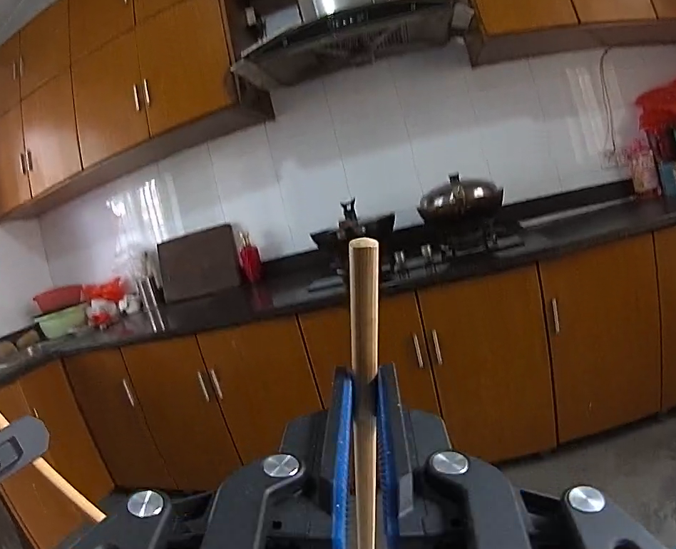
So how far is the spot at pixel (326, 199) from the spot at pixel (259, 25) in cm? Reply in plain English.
I get 85 centimeters.
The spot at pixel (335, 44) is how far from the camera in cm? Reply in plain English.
I'd estimate 143 centimeters.
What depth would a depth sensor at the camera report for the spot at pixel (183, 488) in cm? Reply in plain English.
Looks like 161 centimeters.
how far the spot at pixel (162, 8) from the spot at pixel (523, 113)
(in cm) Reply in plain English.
Best guess: 155 centimeters.
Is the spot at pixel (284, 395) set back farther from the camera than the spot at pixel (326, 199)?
no
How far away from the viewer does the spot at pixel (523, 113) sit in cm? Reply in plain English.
It's about 162 centimeters away.
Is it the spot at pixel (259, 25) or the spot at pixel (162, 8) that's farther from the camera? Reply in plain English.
It would be the spot at pixel (259, 25).
